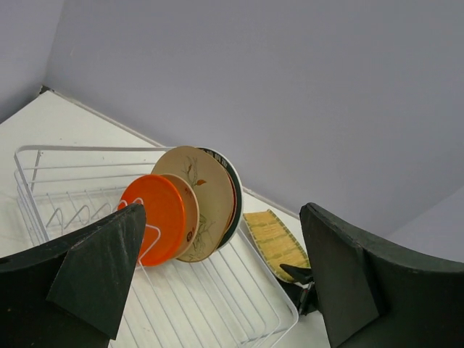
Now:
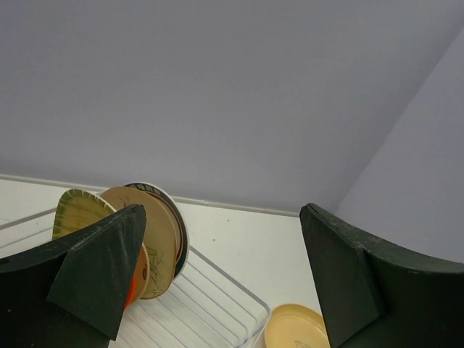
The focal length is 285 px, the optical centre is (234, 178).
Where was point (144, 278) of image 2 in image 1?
[188, 240]
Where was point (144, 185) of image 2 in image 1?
[213, 153]
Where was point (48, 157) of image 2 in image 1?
[126, 104]
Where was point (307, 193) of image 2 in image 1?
[353, 216]
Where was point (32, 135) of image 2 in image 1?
[119, 79]
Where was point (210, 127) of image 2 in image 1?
[282, 119]
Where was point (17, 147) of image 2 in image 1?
[103, 87]
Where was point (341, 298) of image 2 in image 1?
on the gripper
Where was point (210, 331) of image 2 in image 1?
[231, 314]
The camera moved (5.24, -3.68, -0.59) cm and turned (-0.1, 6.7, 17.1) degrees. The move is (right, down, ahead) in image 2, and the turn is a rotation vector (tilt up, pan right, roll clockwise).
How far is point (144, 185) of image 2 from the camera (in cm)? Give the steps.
In image 1: (213, 153)
Lens distortion: small
Without the rotation = (213, 153) rotated by (0.1, -6.7, -17.1) degrees = (173, 164)
Shift in x = 173 − 144 = 29 px
Pixels from centre = 173 − 234 = -61 px
Depth = (focal length × move right − pixels from centre × move ahead) ÷ shift = (285 × 5.24 − (-61) × (-0.59)) ÷ 29 = (1493.4 − 35.99) ÷ 29 = 1457.41 ÷ 29 = 50.3 cm
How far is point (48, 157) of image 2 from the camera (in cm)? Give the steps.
In image 1: (126, 104)
Lens distortion: small
Without the rotation = (126, 104) rotated by (0.1, -6.7, -17.1) degrees = (68, 141)
Shift in x = 68 − 48 = 20 px
Pixels from centre = 68 − 234 = -166 px
Depth = (focal length × move right − pixels from centre × move ahead) ÷ shift = (285 × 5.24 − (-166) × (-0.59)) ÷ 20 = (1493.4 − 97.94) ÷ 20 = 1395.46 ÷ 20 = 69.8 cm
